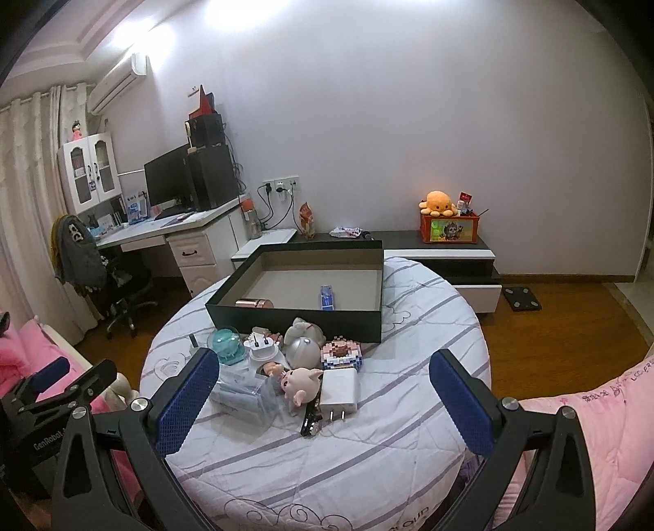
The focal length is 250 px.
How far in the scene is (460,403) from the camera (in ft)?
0.244

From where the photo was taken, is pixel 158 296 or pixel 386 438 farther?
pixel 158 296

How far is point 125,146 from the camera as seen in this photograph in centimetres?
154.0

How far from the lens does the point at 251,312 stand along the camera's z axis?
1.190 ft

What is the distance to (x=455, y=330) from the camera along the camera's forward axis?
32.7cm

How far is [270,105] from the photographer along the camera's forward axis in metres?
1.258

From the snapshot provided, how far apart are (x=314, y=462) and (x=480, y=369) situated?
0.225m

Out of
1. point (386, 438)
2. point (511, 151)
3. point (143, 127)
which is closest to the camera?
point (386, 438)

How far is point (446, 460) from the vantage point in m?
0.177

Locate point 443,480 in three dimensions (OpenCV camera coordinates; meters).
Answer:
(0.119, 0.198, 0.167)

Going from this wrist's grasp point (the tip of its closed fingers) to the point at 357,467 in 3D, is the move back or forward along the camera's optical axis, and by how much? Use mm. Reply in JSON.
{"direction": "forward", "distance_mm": 61}

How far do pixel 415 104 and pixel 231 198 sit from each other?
1.255 meters

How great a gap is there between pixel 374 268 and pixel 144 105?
229.6cm

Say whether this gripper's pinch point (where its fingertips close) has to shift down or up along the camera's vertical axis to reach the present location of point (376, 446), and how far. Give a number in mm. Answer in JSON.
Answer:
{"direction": "down", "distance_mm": 129}

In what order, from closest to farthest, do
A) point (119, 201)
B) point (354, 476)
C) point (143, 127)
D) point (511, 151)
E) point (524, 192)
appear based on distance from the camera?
point (354, 476)
point (511, 151)
point (524, 192)
point (143, 127)
point (119, 201)

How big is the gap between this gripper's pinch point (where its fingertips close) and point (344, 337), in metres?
0.223

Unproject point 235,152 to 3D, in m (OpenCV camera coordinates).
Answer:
(-0.579, -0.848, 1.454)

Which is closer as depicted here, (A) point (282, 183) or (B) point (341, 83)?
(B) point (341, 83)

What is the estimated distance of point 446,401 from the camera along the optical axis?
85mm

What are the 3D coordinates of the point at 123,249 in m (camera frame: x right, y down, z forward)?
(-1.416, -0.218, 1.374)

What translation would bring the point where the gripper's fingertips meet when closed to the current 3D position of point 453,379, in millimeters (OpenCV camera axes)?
(50, 2, -46)

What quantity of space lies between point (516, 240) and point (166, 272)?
9.841 feet

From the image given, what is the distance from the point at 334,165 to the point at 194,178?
83.6 centimetres

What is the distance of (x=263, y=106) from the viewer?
1.265m

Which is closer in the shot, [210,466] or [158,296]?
[210,466]

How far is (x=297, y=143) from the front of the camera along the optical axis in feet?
4.488

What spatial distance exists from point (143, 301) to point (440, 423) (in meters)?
2.435
